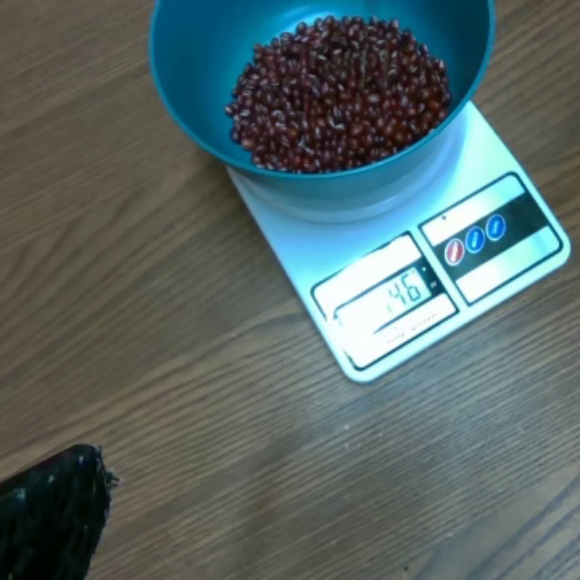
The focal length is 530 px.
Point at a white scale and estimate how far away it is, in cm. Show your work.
Position in the image: (398, 271)
Edge pixels: (292, 280), (510, 153)
Size in pixels = √((510 - 292)² + (280 - 153)²) = 252 px
Physical size ≈ 15.2 cm
Depth = focal length · physical size / size in pixels = 530 · 15.2 / 252 = 32.0 cm
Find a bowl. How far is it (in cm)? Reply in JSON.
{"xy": [205, 34], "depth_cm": 28.9}
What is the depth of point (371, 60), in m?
0.303
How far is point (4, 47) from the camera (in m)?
0.394
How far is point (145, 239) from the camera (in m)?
0.344
